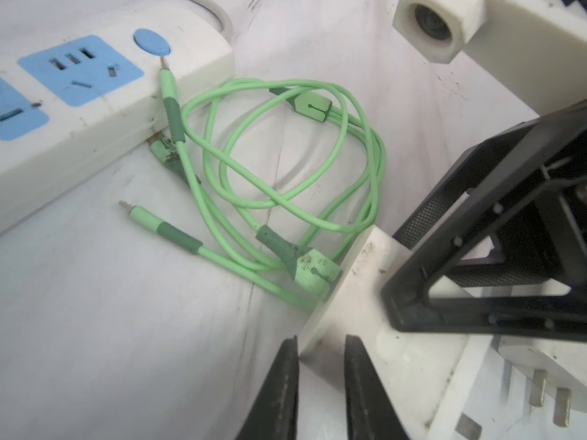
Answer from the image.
On which side, left or right, of the fingers is the power strip seen at <34, 107>?
Left.
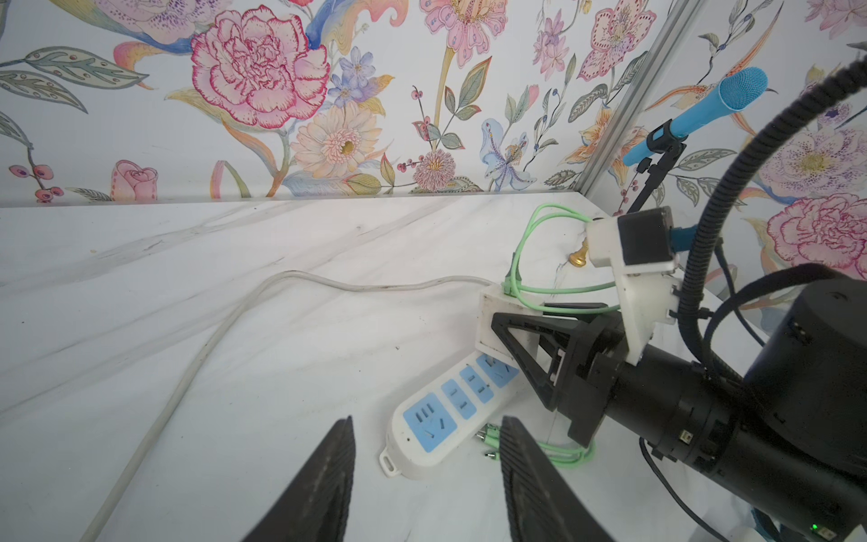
On which side, left or right, of the fingers is the white power strip seen at <447, 411>?
Right.
